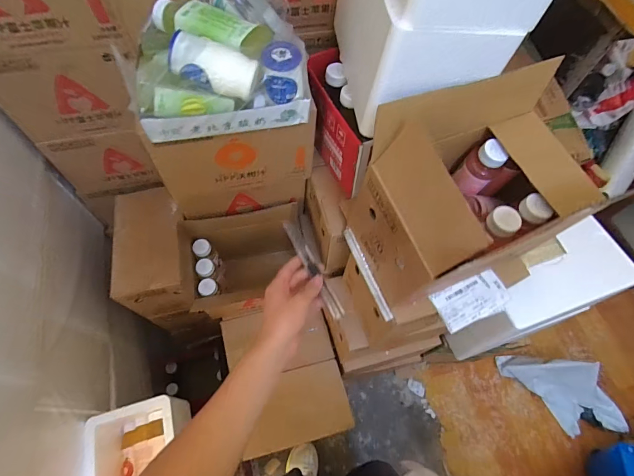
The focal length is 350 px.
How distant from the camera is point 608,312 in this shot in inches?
58.11

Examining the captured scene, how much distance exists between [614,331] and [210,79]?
5.877 feet

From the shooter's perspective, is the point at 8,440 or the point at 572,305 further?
the point at 572,305

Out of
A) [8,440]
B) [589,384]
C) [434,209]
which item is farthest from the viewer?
[589,384]

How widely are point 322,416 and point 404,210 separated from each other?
663mm

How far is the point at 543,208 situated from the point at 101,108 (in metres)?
0.785

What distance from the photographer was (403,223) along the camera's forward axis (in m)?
0.446

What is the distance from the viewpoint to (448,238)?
39.1 cm

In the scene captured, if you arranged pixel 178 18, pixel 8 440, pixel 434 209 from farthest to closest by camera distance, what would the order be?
pixel 8 440
pixel 178 18
pixel 434 209

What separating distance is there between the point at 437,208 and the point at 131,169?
0.744m

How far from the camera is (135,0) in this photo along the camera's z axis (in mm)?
509

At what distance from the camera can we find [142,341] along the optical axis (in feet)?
3.608

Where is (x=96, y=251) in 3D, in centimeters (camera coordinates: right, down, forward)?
(-56.7, 3.4, 90.6)

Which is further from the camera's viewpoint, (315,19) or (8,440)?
(315,19)

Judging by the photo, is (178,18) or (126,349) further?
(126,349)

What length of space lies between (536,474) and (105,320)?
58.31 inches

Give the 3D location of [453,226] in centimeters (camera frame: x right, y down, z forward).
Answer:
(14.9, -1.3, 38.5)

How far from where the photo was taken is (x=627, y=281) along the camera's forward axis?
78.2 centimetres

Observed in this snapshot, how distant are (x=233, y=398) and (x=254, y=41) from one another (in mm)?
431

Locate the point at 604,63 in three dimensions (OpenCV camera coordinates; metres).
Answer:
(0.859, -0.521, 1.051)

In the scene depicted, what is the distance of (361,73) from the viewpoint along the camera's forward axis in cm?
50.1

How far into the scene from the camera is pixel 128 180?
864 millimetres
